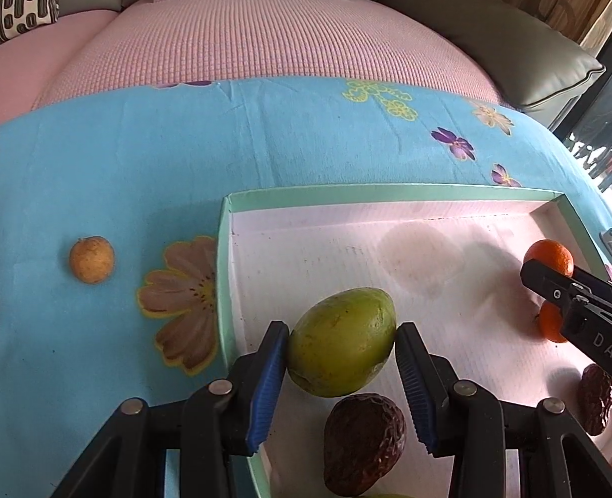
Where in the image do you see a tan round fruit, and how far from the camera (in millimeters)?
(91,258), 125 millimeters

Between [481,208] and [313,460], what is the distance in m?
0.193

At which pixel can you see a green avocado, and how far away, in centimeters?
(341, 341), 10.0 centimeters

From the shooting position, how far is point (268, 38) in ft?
1.023

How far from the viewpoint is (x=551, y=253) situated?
0.482 feet

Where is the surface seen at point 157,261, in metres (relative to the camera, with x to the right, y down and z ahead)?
(-0.079, 0.006, 0.149)

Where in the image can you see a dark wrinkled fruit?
[596, 398]

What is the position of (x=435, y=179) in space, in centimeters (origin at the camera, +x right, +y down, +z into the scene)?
(10.0, -5.4, 21.9)

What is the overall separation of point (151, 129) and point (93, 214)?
8.1 centimetres

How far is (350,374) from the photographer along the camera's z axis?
0.100 metres

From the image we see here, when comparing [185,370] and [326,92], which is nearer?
[185,370]

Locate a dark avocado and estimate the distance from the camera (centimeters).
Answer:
(364,444), 9.0 centimeters

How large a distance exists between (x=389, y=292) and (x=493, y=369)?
7.8cm

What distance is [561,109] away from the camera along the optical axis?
1.453ft

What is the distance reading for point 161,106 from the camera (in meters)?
0.212

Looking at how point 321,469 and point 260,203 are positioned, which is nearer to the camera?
point 321,469

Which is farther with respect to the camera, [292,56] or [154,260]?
[292,56]

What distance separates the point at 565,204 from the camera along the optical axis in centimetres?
20.5

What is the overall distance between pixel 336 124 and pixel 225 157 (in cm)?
9.3

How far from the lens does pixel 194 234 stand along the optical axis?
0.530ft

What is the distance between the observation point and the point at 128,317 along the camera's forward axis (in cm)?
13.1
